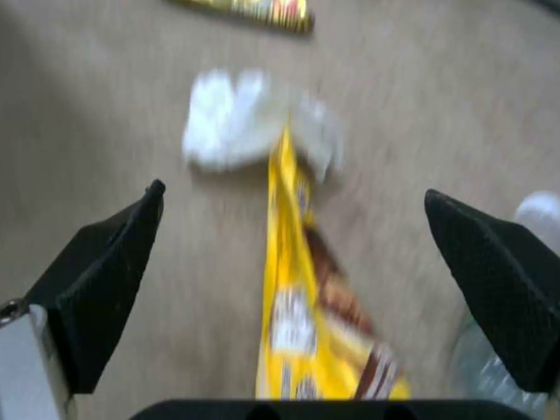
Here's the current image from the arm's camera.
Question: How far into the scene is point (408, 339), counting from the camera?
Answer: 7 inches

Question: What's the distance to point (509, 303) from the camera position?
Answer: 3 inches

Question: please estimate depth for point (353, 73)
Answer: 12 inches

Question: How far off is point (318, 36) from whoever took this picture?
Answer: 13 inches

